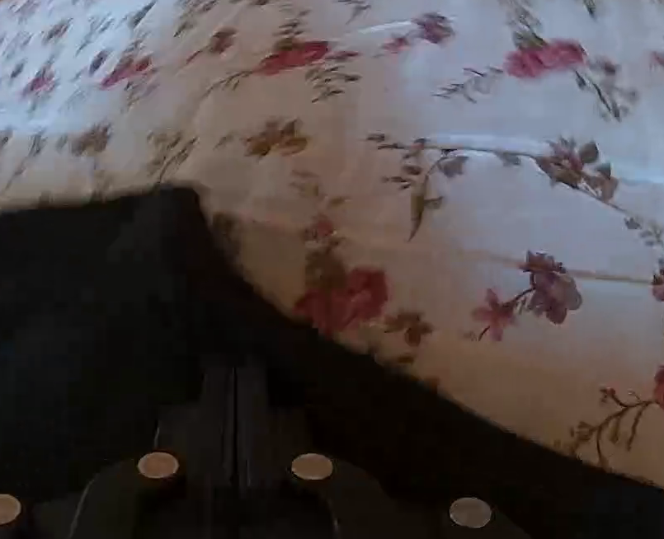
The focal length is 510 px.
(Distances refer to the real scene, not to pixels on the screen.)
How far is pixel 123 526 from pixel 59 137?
0.229 m

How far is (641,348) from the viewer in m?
0.110

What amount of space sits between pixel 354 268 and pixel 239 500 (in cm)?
8.1

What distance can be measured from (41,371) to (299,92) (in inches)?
5.43

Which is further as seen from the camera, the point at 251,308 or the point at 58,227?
the point at 58,227

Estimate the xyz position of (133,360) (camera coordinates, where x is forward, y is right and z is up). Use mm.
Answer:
(130, -53, -26)

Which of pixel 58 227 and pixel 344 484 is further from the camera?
pixel 58 227

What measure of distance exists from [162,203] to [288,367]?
0.079 m

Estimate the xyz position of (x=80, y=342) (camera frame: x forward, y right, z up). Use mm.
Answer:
(137, -73, -23)

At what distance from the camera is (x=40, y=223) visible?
0.178m

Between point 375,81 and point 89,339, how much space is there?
0.135 metres

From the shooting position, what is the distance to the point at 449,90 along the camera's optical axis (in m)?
0.170

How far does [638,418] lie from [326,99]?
149 millimetres

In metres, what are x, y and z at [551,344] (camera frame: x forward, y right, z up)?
(0.118, 0.055, -0.019)

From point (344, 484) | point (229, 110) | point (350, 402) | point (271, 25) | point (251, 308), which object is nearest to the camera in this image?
point (344, 484)

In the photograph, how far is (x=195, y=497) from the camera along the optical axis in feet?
0.237

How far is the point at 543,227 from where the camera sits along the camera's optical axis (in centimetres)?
13.5

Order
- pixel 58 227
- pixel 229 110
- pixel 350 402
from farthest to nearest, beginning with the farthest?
pixel 229 110, pixel 58 227, pixel 350 402

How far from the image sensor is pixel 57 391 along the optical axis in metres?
0.128

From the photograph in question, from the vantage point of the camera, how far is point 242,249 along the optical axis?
0.514ft

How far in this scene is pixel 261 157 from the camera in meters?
0.176

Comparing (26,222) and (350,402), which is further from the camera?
(26,222)

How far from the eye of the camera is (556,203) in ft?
0.449
